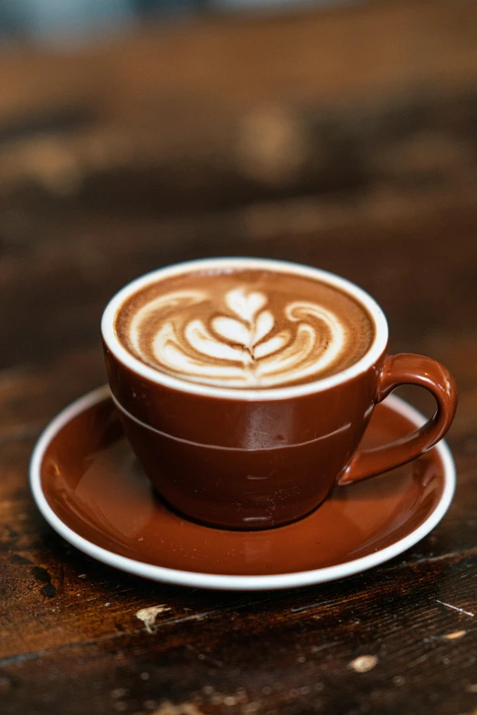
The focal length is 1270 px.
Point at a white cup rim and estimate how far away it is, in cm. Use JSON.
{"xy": [230, 391], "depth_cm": 41.6}
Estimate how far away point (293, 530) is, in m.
0.452
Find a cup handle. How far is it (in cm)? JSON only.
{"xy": [420, 436], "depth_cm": 45.7}
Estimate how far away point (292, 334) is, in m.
0.458
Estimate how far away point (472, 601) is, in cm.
43.1
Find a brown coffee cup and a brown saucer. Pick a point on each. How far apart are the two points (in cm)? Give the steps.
Brown coffee cup: pixel (266, 425), depth ~ 41.9 cm
Brown saucer: pixel (214, 556), depth ~ 43.6 cm
Offset across the image ~ 4.9 cm
Depth offset = 43.6 - 41.9 = 1.7 cm
Distance = sqrt(offset across the image**2 + depth offset**2) = sqrt(4.9**2 + 1.7**2) = 5.2 cm
